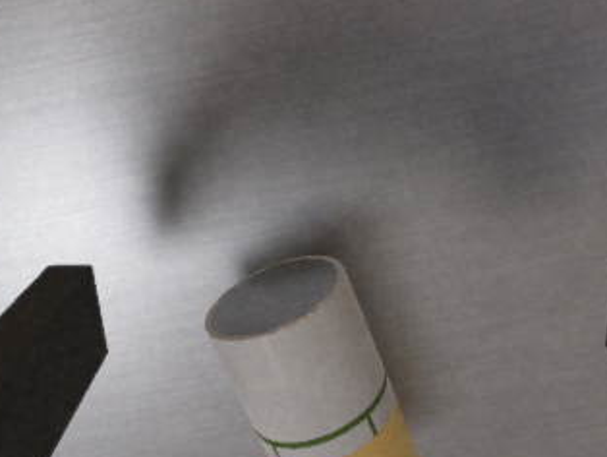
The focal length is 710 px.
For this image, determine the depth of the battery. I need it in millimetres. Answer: 148 millimeters.
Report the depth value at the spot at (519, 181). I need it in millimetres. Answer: 165 millimeters.
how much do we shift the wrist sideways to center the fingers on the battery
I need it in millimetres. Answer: Left 7 millimeters.
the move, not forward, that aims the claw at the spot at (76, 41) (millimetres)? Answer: Left 59 millimeters, up 46 millimeters.
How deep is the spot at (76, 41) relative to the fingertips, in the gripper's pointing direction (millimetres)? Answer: 30 millimeters.
